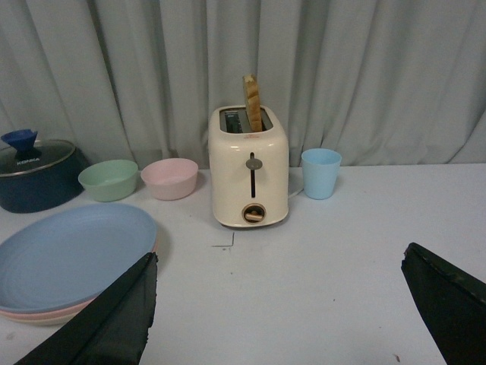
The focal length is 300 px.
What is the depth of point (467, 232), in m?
0.509
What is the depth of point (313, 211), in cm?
56.6
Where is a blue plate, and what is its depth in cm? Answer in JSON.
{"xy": [58, 262], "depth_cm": 46.4}
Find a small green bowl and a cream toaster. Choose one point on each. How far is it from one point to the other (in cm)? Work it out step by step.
Small green bowl: pixel (107, 174), depth ≈ 67.4 cm
Cream toaster: pixel (248, 160), depth ≈ 44.1 cm
Difference across the image ≈ 31.2 cm
Depth difference = 67.4 − 44.1 = 23.3 cm
Straight-line distance = √(difference across the image² + depth difference²) = √(31.2² + 23.3²) = 38.9 cm
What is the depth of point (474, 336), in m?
0.071
